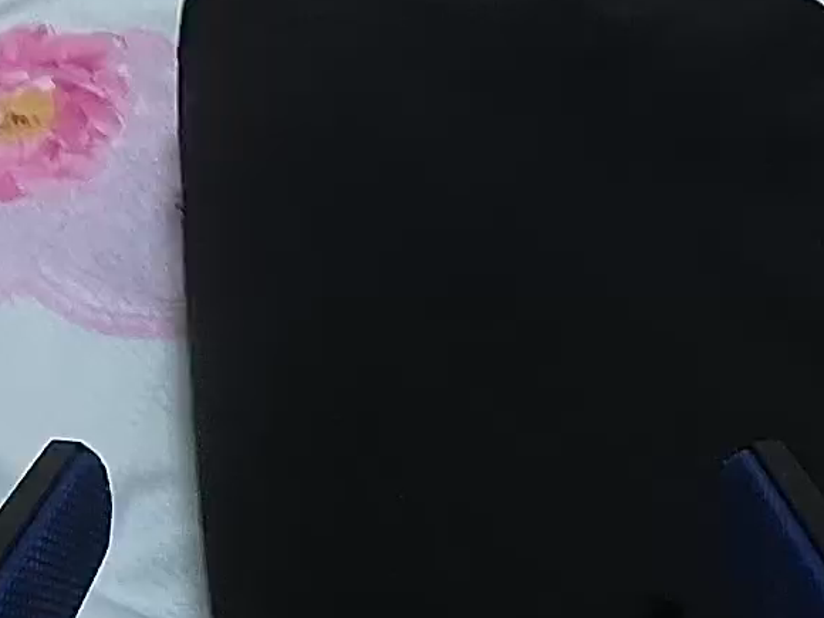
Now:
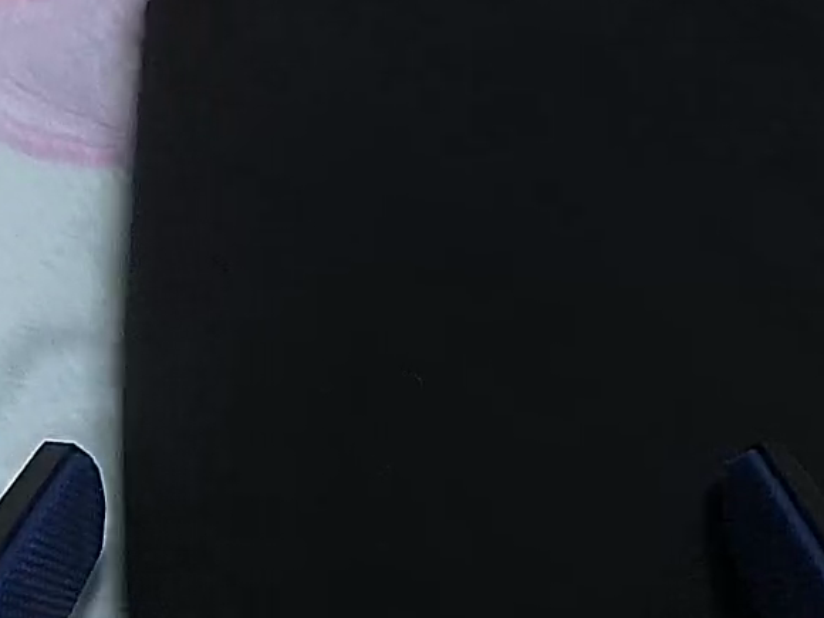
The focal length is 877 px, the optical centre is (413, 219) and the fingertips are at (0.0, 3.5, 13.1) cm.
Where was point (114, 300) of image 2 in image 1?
[187, 445]
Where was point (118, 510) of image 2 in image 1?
[206, 606]
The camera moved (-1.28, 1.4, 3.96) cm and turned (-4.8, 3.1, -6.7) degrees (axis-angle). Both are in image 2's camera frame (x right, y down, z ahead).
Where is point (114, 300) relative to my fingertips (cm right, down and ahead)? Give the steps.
Match in image 1: (187, 445)
Lens distortion: too large to triangulate
Estimated depth ≈ 15.0 cm
Right of the camera ≈ -5.4 cm
Down from the camera ≈ 1.4 cm
From the fingertips = (right, down, depth) − fingertips = (-5.4, 1.4, 15.0) − (0.0, 3.5, 13.1) = (-5.4, -2.1, 1.9) cm
Between the fingers? no
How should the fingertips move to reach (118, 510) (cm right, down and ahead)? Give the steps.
Match in image 1: (206, 606)
Lens distortion: too large to triangulate
Estimated depth ≈ 12.3 cm
Right of the camera ≈ -4.5 cm
Down from the camera ≈ 4.4 cm
From the fingertips = (right, down, depth) − fingertips = (-4.5, 4.4, 12.3) − (0.0, 3.5, 13.1) = (-4.5, 0.9, -0.8) cm
Between the fingers? maybe
